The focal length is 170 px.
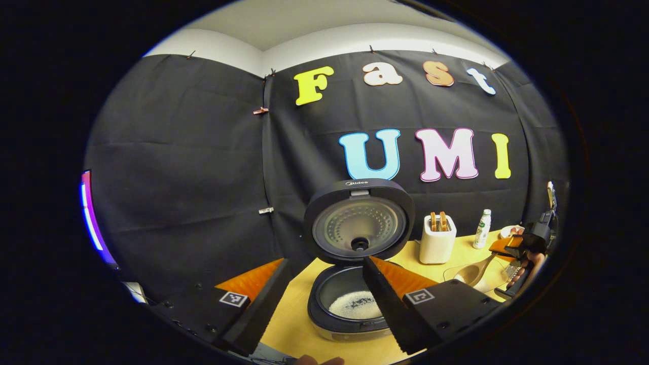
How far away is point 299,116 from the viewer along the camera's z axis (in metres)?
0.904

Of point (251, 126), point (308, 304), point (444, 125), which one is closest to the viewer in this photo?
point (308, 304)

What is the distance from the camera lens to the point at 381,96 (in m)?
0.720

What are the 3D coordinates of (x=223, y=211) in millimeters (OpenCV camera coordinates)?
(-493, 148, 671)

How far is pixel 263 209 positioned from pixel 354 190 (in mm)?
774

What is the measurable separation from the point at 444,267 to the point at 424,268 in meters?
0.093

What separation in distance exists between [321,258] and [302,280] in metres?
0.250

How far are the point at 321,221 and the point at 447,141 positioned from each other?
31.32 inches

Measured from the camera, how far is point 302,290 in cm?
45.2

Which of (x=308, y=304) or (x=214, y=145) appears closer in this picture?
(x=308, y=304)

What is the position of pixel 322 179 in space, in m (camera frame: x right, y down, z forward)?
(-0.008, -0.030, 0.892)

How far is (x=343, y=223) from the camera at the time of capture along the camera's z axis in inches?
13.53

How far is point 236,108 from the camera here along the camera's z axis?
2.533ft

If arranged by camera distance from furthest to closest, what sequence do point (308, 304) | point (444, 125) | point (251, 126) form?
point (251, 126) → point (444, 125) → point (308, 304)

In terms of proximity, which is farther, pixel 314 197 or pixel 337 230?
pixel 337 230

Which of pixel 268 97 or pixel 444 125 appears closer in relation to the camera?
pixel 444 125

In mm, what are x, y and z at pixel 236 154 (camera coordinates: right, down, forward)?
(-481, -184, 781)

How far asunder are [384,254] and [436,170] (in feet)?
1.967

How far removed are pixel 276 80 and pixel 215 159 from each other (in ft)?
2.693

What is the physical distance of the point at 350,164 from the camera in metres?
0.827

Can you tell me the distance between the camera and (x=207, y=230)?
56.7 cm

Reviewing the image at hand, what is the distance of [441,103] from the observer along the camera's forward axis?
60.9cm

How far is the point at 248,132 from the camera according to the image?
0.865 meters
